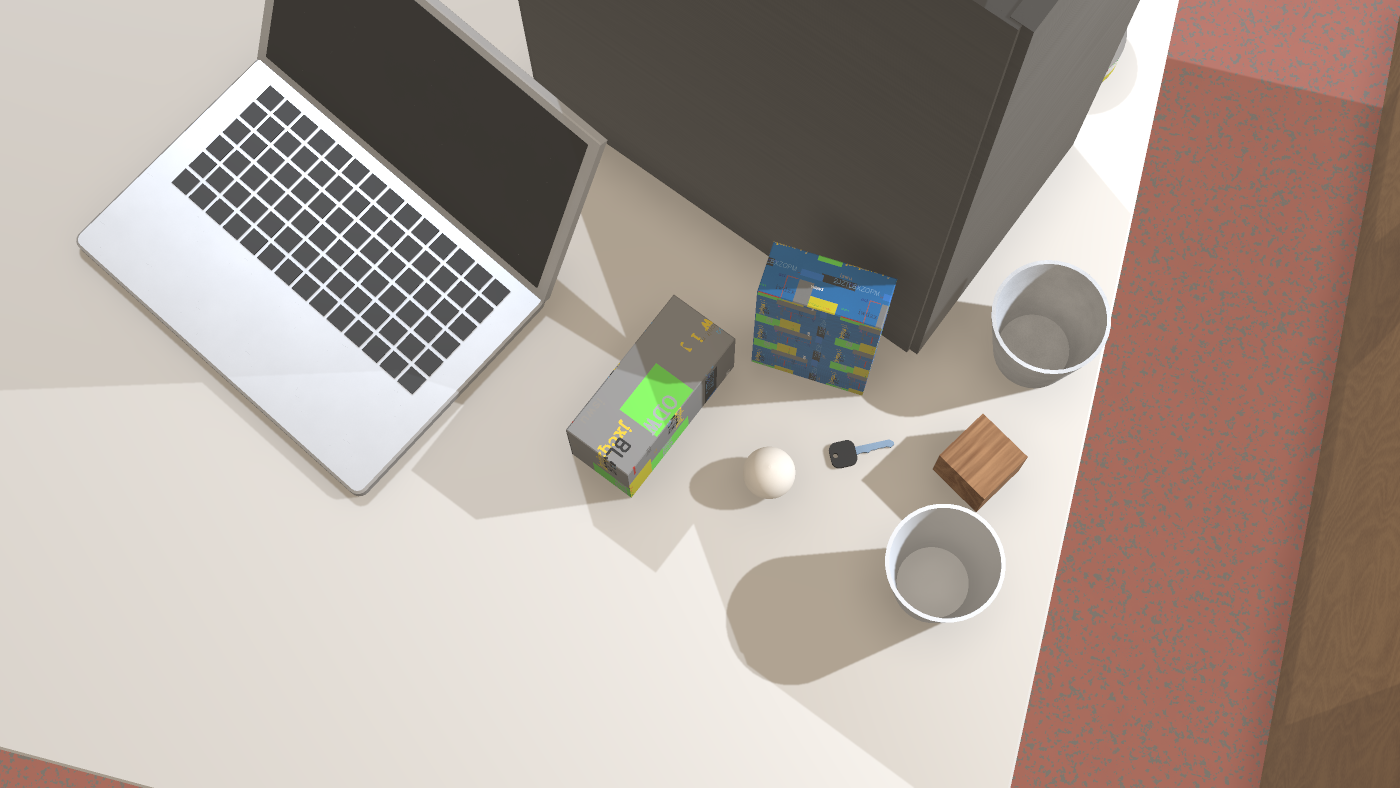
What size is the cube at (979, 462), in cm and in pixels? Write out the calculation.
Physical size ≈ 5.5 cm
Opposite edges: (953, 489), (1005, 436)
Size in pixels = √((1005 - 953)² + (489 - 436)²) = 74 px
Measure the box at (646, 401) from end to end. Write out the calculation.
Physical size ≈ 14.0 cm
Opposite edges: (594, 469), (709, 321)
Size in pixels = √((709 - 594)² + (469 - 321)²) = 187 px
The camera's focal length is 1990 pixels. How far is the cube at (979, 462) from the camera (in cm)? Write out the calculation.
Depth = focal length · physical size / size in pixels = 1990 · 5.5 / 74 = 147.9 cm
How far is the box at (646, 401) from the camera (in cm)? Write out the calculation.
Depth = focal length · physical size / size in pixels = 1990 · 14.0 / 187 = 149.0 cm
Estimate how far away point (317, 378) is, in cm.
153.2
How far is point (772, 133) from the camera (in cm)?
134.0
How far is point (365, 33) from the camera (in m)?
1.49
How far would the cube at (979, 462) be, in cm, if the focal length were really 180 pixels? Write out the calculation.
Depth = focal length · physical size / size in pixels = 180 · 5.5 / 74 = 13.4 cm
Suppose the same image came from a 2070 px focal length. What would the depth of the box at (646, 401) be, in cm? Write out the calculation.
Depth = focal length · physical size / size in pixels = 2070 · 14.0 / 187 = 155.0 cm
